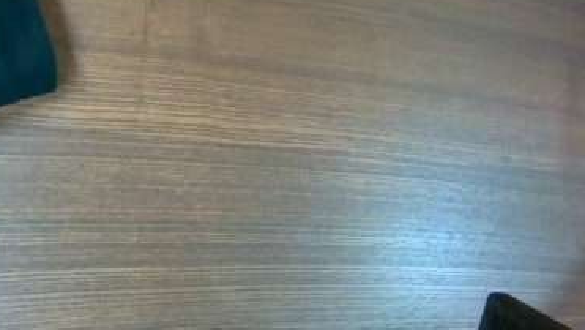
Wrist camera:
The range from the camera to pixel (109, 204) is 29.9 cm.
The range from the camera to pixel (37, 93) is 27.4 cm.
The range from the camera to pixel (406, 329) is 37.5 cm.
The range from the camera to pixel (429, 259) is 39.0 cm.
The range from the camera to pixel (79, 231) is 29.0 cm.
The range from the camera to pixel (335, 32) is 37.8 cm.
